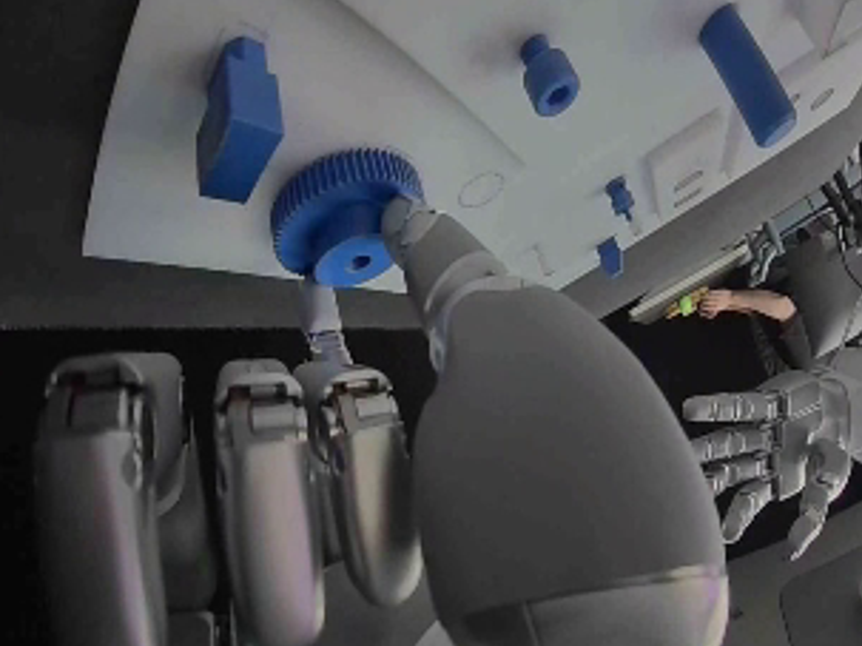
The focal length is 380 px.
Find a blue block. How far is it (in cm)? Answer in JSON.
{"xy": [237, 115], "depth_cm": 6.3}
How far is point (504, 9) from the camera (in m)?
0.075
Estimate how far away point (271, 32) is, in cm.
7.4
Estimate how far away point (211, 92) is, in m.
0.072
